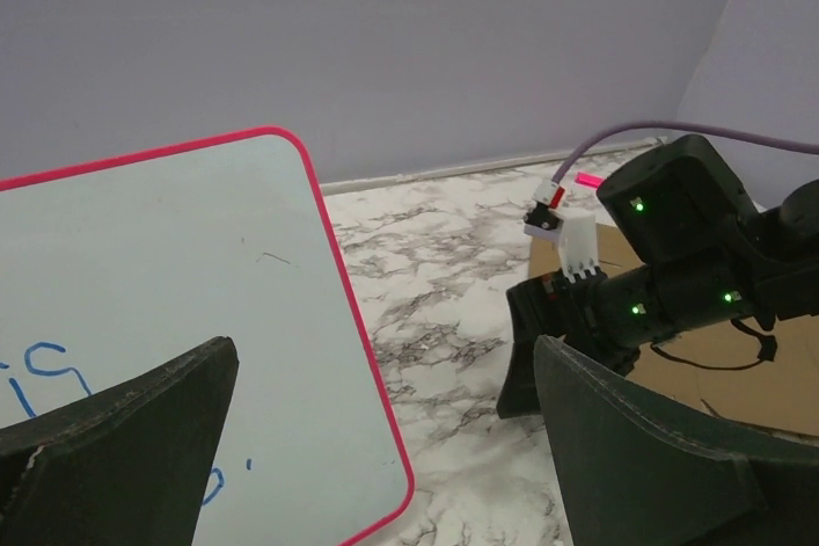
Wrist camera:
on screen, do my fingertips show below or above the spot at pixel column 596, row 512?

above

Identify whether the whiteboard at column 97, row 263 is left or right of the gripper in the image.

left

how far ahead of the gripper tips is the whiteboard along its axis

116 mm

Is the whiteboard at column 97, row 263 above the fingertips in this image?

yes

